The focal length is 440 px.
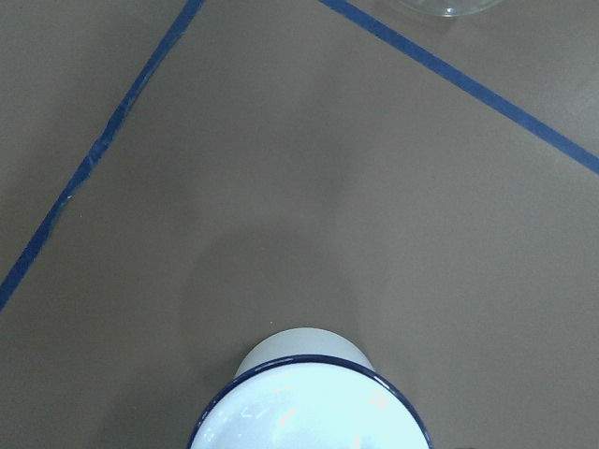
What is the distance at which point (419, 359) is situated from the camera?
0.285 metres

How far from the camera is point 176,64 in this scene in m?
0.293

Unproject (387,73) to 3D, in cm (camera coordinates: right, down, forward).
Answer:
(5.9, -10.3, 29.3)

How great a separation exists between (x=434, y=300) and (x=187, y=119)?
0.203 m

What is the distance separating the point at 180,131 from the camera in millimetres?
291

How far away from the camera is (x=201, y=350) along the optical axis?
284mm

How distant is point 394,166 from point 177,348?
187 millimetres

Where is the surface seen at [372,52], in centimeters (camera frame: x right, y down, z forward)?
(4.9, -11.8, 29.4)

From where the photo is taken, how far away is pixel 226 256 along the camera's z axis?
0.287 metres

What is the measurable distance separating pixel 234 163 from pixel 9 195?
0.151 meters

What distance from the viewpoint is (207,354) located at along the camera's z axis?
0.284 meters

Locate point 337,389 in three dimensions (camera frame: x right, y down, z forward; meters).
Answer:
(0.016, 0.068, 0.181)

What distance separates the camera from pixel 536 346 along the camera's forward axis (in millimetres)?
286

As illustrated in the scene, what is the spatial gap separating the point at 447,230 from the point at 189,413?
20.7cm

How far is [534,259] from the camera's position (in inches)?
11.34

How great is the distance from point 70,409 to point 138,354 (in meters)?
0.057

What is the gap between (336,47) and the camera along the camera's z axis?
0.964 ft

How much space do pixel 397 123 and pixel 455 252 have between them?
0.094 meters
